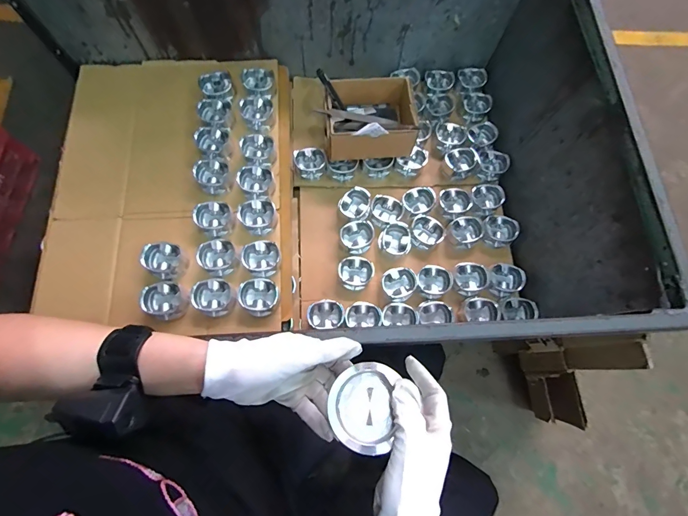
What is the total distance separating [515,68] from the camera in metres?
0.809

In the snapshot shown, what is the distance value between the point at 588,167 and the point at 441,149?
1.156ft

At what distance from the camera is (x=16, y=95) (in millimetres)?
1277

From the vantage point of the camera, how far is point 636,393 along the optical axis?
1.043 meters

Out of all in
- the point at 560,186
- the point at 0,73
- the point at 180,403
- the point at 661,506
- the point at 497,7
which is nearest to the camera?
the point at 180,403

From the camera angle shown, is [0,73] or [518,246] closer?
[518,246]

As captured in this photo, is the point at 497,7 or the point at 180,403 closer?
the point at 180,403

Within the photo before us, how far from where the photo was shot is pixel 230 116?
814 mm

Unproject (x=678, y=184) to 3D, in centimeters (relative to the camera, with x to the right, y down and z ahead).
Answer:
(118.3, -25.9, 124.1)

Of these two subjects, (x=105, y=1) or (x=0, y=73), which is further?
(x=0, y=73)

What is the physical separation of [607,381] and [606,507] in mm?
336

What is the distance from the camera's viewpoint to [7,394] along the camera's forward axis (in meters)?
0.301

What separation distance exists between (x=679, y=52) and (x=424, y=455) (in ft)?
6.433

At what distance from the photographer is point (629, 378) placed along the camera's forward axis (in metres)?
1.034

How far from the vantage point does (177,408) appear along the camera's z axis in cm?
38.5

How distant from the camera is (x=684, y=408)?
102.8 centimetres

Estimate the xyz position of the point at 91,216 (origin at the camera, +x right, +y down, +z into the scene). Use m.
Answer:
(-0.546, -0.089, 0.759)

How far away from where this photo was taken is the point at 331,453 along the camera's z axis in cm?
54.2

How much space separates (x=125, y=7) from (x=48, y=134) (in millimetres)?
711

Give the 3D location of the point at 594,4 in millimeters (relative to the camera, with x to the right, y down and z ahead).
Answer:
(413, -418, 580)

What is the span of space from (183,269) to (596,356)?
79.8 centimetres

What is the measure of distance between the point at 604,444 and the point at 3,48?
7.658ft

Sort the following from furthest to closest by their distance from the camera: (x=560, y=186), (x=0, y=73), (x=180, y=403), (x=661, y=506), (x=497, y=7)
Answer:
(x=0, y=73) → (x=661, y=506) → (x=497, y=7) → (x=560, y=186) → (x=180, y=403)
